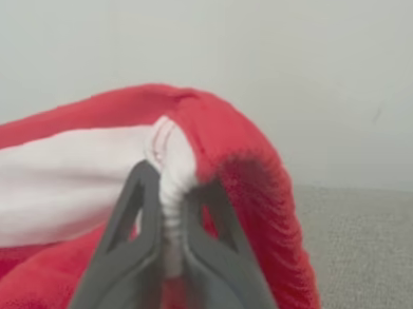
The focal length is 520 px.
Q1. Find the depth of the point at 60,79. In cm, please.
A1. 63.2

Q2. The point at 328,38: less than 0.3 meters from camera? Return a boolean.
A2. False

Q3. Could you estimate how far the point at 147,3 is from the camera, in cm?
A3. 54.3

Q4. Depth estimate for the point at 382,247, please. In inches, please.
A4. 13.8

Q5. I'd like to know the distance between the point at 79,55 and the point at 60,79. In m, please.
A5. 0.046

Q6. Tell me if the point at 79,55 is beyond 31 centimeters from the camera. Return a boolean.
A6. True

